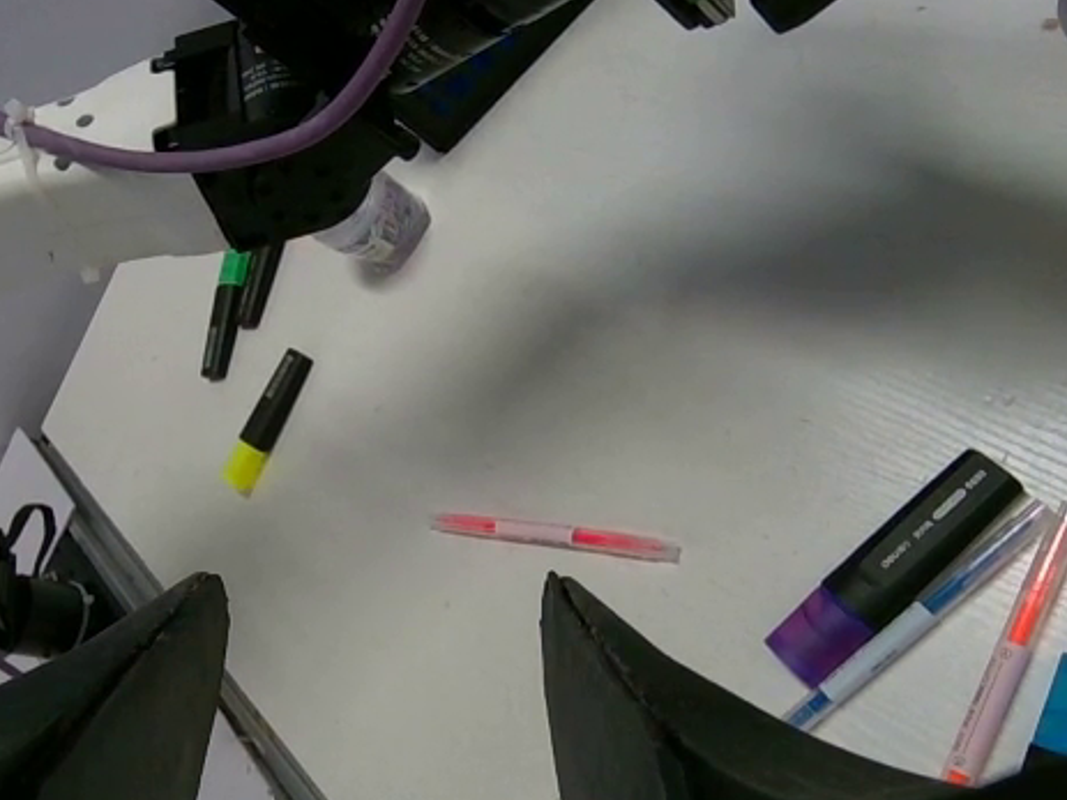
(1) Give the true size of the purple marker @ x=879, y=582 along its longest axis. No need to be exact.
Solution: Roughly 10 cm at its longest.
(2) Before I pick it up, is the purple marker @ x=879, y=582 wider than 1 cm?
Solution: Yep.
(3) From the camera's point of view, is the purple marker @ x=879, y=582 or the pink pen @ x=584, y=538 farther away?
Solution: The pink pen is deeper.
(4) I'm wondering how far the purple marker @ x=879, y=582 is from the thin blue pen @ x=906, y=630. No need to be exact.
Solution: Approximately 2 cm.
